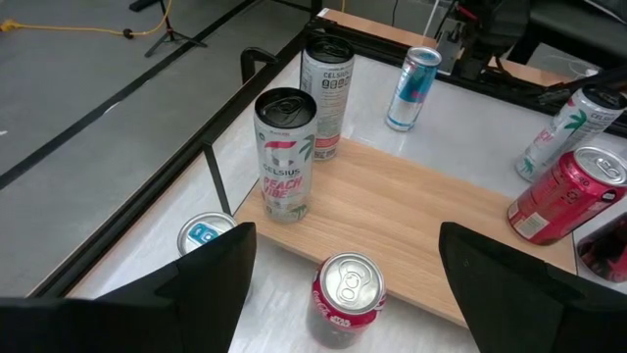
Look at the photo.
sideways + vertical offset from gripper axis to the red cola can located at (347, 300)
Right by 0.015 m; down by 0.125 m.
Is the blue Red Bull can located at (423, 59) positioned to the left or right of the gripper in this frame?
Right.
wrist camera vertical offset from the tool axis to the blue Red Bull can located at (423, 59)
Up by 0.063 m.
